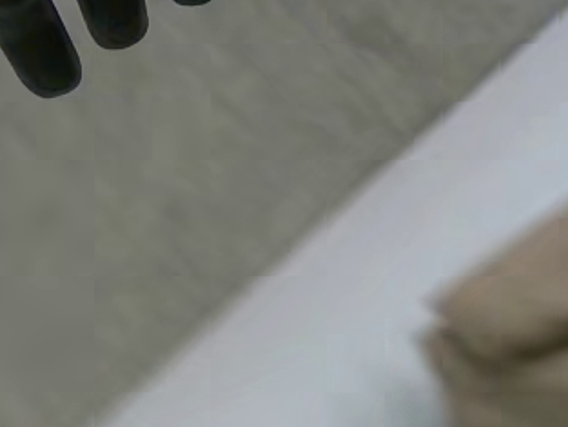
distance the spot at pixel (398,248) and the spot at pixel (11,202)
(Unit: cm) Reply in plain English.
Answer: Measured point to point, the spot at pixel (398,248) and the spot at pixel (11,202) are 32 centimetres apart.
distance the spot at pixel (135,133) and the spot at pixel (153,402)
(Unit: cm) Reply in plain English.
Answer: Straight-line distance, the spot at pixel (135,133) to the spot at pixel (153,402): 23 centimetres.
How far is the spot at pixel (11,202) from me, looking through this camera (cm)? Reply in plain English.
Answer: From the viewpoint of this photo, the spot at pixel (11,202) is 60 centimetres away.
